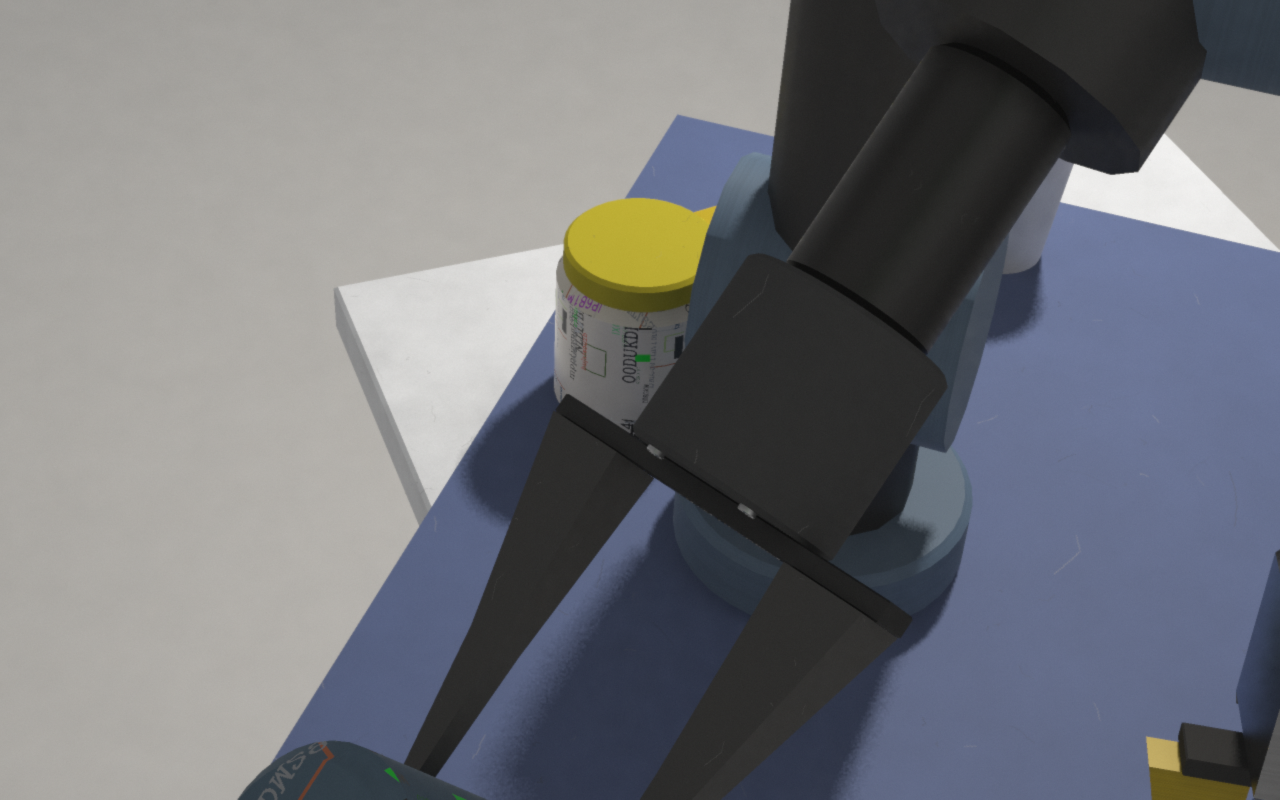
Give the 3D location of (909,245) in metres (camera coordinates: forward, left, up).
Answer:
(0.503, -0.065, 0.037)

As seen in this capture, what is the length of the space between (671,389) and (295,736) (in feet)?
1.347

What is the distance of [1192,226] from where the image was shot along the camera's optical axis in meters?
1.165

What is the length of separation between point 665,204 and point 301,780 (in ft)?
1.826

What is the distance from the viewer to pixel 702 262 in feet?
2.764

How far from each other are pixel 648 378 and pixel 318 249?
63.44 inches

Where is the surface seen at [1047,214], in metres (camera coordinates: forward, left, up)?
(1.101, -0.216, 0.098)

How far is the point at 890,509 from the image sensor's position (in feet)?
3.018

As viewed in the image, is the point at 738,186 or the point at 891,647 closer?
the point at 738,186

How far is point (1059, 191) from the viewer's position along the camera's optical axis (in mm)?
1094

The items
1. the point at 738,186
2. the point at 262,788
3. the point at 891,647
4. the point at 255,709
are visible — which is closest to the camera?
the point at 262,788

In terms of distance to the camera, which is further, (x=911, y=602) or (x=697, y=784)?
(x=911, y=602)

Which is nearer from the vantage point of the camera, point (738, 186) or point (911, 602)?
point (738, 186)

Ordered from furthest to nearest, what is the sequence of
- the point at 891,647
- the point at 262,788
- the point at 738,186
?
the point at 891,647 → the point at 738,186 → the point at 262,788

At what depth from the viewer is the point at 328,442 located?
226.9 centimetres

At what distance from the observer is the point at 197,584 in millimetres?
2101

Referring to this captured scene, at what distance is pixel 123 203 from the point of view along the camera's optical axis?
2585 millimetres

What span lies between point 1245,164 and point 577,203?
89.4 centimetres

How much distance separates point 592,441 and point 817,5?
0.958 feet

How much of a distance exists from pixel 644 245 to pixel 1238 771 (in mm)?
464

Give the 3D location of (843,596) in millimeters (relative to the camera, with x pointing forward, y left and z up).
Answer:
(484, -47, -46)

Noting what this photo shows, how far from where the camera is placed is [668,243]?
974 millimetres

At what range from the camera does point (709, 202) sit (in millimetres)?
1163
